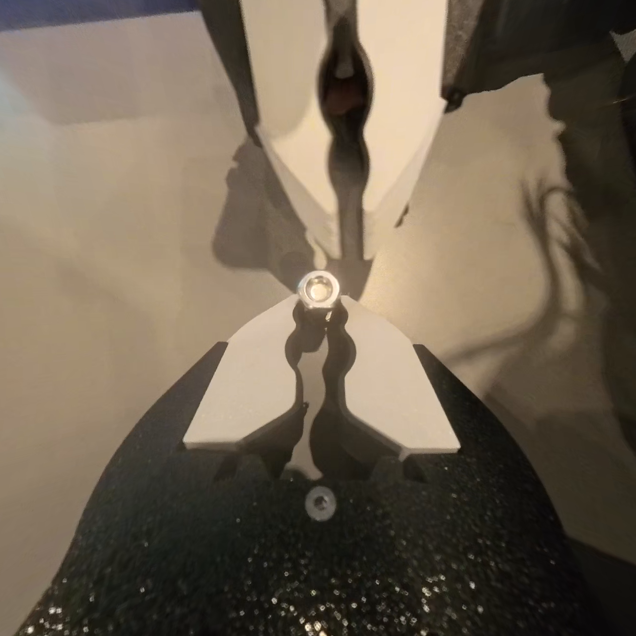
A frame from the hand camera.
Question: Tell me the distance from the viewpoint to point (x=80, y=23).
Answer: about 192 mm

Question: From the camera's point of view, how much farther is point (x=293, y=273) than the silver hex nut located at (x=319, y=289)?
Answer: about 38 mm

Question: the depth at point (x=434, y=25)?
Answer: about 80 mm

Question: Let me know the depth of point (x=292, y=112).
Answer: about 91 mm

